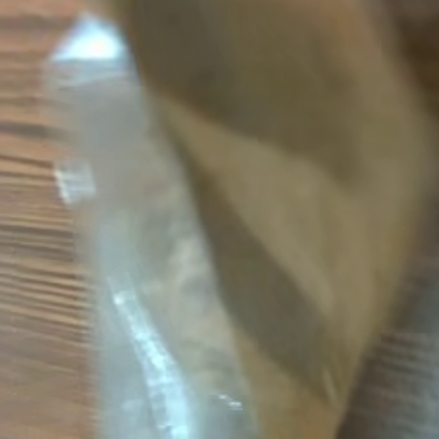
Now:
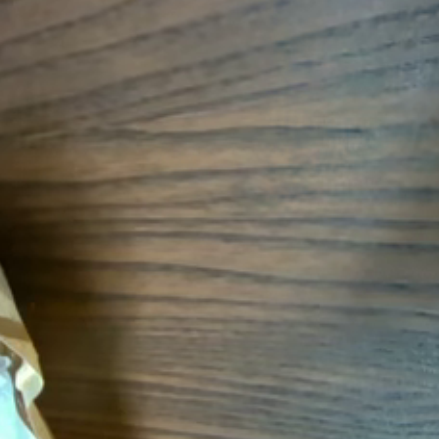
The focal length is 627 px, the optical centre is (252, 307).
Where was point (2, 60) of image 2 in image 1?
out of view
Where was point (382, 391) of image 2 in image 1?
out of view
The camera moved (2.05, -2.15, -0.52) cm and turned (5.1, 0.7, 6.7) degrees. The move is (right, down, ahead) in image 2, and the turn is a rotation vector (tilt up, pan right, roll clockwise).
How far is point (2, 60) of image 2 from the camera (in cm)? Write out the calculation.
In image 1: out of view, so can't triangulate
Depth by eye ≈ 15.8 cm
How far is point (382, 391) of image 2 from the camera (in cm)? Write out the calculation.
In image 1: out of view, so can't triangulate
Depth by eye ≈ 16.0 cm
